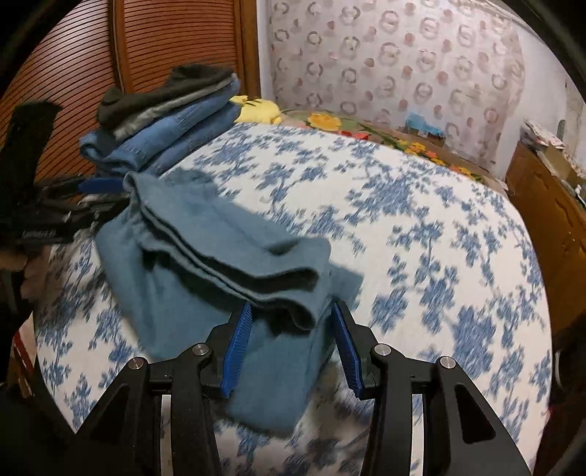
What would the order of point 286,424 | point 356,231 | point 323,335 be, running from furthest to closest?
point 356,231
point 323,335
point 286,424

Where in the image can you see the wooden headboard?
[73, 73]

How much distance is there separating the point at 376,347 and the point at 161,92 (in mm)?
393

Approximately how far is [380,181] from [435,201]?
0.076 metres

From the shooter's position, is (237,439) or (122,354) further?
(122,354)

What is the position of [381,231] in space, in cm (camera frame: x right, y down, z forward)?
(8.7, -2.0, 20.8)

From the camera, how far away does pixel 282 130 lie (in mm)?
380

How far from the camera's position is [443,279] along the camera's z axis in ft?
0.559

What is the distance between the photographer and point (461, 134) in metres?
1.300

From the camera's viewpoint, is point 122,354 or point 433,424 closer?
point 433,424

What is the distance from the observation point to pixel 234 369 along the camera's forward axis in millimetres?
76

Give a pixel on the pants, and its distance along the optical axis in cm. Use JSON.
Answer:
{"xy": [205, 249], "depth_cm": 13.6}

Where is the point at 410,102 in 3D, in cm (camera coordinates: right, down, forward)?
(95.7, -120.2, 136.9)

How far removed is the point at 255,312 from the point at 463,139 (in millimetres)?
2091

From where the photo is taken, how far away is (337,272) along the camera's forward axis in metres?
0.162

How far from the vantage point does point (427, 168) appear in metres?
0.293

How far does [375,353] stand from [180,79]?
0.492 metres

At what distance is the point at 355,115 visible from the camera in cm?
167.1

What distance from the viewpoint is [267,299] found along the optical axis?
0.120 metres
